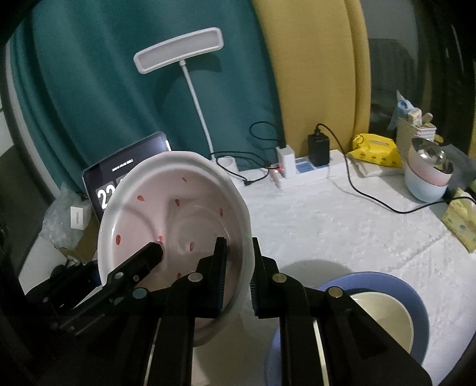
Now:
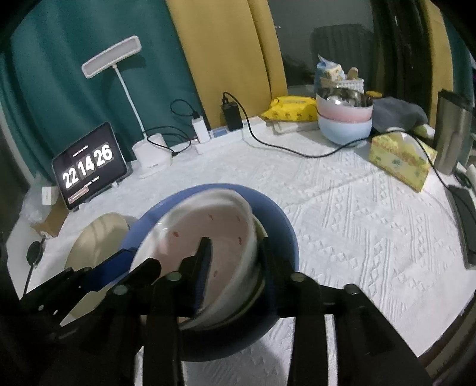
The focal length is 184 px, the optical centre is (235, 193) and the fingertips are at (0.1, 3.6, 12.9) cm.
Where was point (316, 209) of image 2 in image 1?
[410, 273]
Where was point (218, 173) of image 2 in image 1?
[317, 223]
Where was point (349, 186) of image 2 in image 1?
[430, 249]
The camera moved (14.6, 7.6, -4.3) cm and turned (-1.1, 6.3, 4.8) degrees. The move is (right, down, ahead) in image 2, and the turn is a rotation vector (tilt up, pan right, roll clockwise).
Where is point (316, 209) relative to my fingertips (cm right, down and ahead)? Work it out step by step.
Match in image 1: (410, 273)
Lens distortion: too large to triangulate
Depth ≈ 23.5 cm
Right of the camera ≈ 11.2 cm
Down from the camera ≈ 2.1 cm
From the fingertips = (right, down, depth) - fingertips = (11.2, 2.1, 23.5) - (0.1, 3.6, 12.9) = (11.1, -1.5, 10.6) cm
Is that point where the fingertips would close? no
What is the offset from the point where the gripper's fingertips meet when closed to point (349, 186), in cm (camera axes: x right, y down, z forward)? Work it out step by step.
Match in image 1: (430, 249)
Lens distortion: too large to triangulate
Depth ≈ 24.5 cm
Right of the camera ≈ 17.5 cm
Down from the camera ≈ -1.1 cm
From the fingertips = (right, down, depth) - fingertips = (17.5, -1.1, 24.5) - (0.1, 3.6, 12.9) = (17.4, -4.7, 11.6) cm
Is that point where the fingertips would close? no
